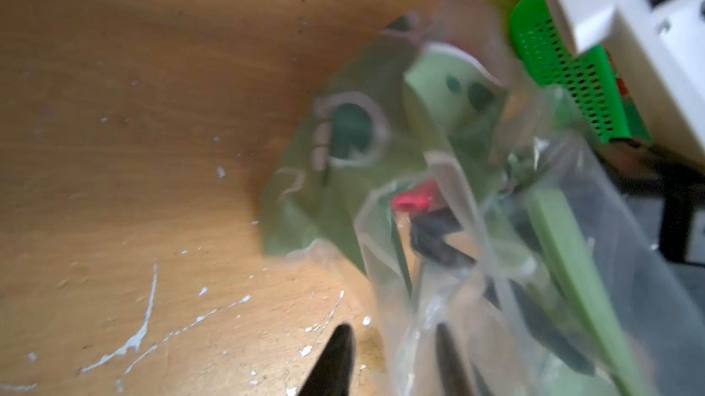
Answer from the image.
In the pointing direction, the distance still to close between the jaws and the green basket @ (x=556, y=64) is 10.9 inches.
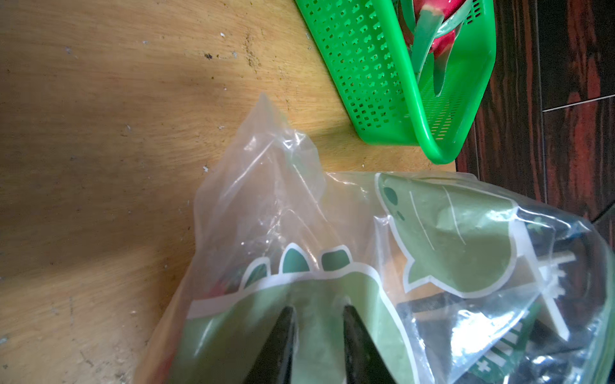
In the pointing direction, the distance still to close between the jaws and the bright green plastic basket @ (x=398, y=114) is 5.8 inches.
